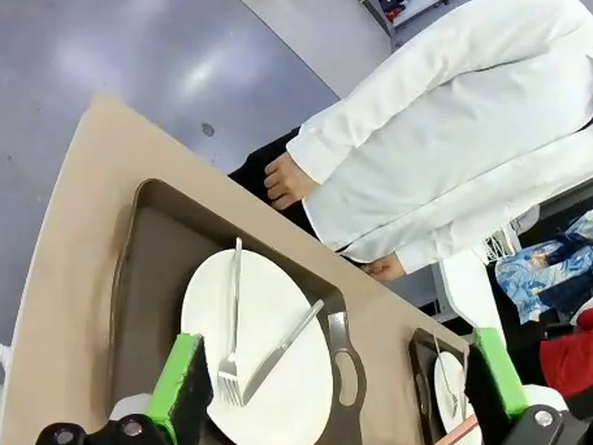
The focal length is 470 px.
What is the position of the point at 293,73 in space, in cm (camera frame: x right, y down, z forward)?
(-3.2, -106.1, 326.2)

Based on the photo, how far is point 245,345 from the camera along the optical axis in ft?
1.771

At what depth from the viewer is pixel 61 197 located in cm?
42.9

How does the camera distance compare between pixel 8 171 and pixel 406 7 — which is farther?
pixel 406 7

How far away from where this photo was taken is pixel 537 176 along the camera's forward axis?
73.8 centimetres

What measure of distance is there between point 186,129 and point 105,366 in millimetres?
1806

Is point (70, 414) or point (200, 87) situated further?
point (200, 87)

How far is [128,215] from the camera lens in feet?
1.611

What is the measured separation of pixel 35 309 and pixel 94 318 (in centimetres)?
6.0

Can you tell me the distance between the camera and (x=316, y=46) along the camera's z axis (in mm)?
3669

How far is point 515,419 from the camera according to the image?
0.097 metres

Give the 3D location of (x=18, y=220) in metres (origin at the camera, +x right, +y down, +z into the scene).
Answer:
(-0.842, -0.002, 1.263)

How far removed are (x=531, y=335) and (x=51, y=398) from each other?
230.0 cm

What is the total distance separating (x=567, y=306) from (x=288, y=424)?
6.264 ft

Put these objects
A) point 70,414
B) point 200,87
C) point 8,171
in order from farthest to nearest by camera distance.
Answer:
point 200,87 > point 8,171 > point 70,414

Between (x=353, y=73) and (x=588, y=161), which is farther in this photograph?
(x=353, y=73)

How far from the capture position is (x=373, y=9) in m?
5.287

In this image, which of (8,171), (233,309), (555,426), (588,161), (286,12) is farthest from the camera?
(286,12)

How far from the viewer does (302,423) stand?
1.774ft

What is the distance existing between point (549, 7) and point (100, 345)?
76.4cm

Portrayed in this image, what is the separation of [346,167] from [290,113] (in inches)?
86.29

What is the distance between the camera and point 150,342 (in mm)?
445

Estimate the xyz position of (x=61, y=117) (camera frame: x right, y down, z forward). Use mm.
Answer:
(-846, -367, 1525)
